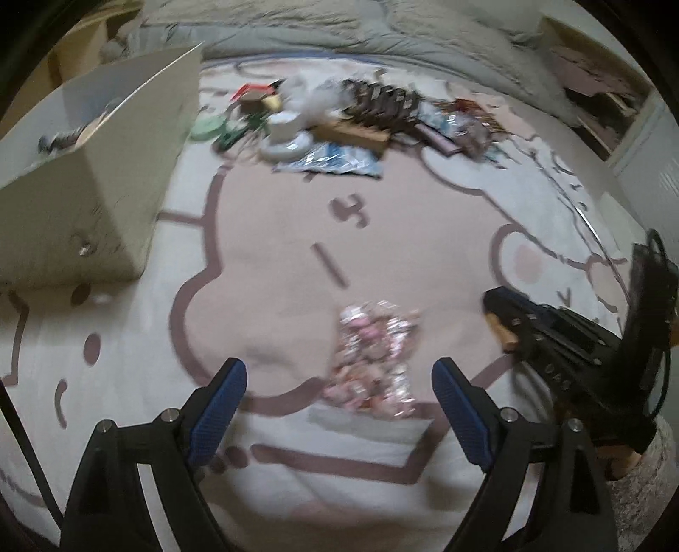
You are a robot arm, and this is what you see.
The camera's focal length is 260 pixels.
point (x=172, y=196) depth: 0.185 m.
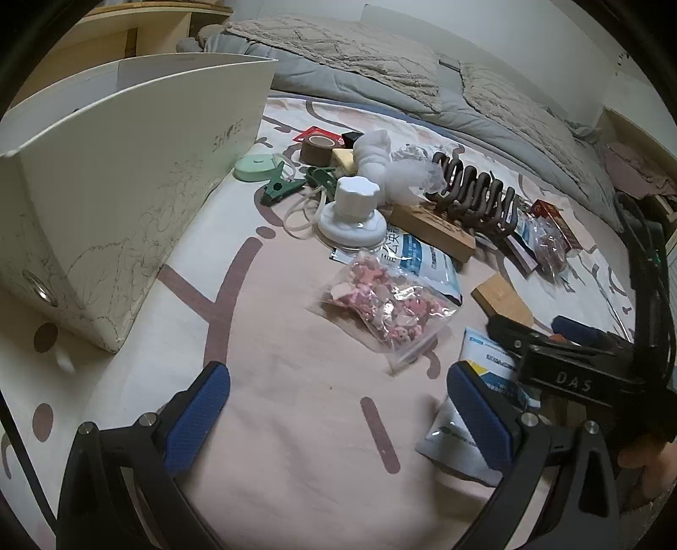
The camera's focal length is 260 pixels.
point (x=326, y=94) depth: 0.546 m.
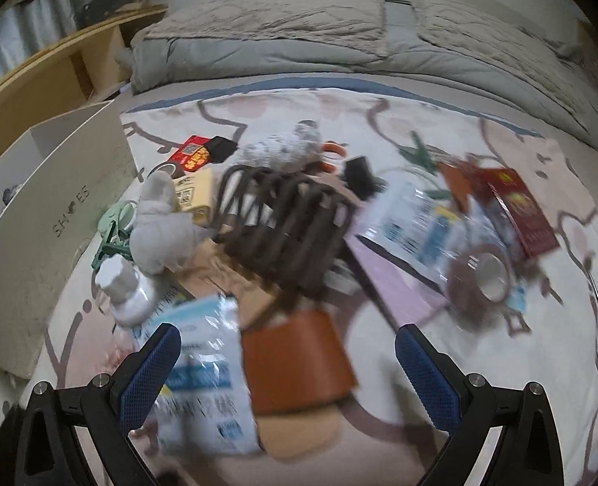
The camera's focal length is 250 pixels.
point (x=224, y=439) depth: 0.094 m.
